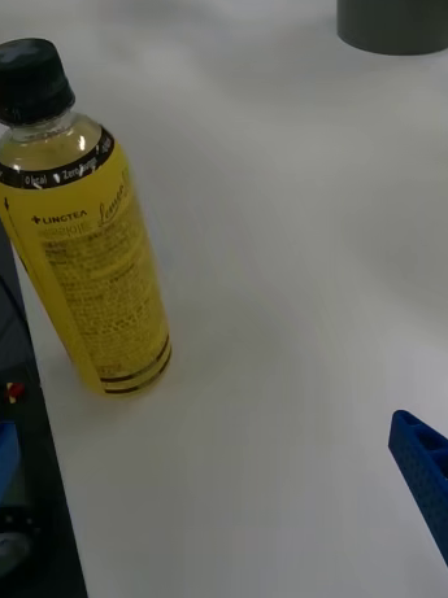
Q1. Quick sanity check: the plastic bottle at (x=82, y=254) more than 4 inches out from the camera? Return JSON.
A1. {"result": true}

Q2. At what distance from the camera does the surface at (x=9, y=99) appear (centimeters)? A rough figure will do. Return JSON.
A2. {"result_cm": 18}

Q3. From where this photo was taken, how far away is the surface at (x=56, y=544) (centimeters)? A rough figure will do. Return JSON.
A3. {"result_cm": 84}

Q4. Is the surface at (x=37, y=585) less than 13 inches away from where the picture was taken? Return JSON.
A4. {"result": false}

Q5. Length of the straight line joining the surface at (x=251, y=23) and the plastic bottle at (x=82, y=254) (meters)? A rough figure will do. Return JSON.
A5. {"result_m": 0.61}

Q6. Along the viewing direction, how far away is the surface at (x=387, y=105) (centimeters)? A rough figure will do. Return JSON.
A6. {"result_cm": 53}

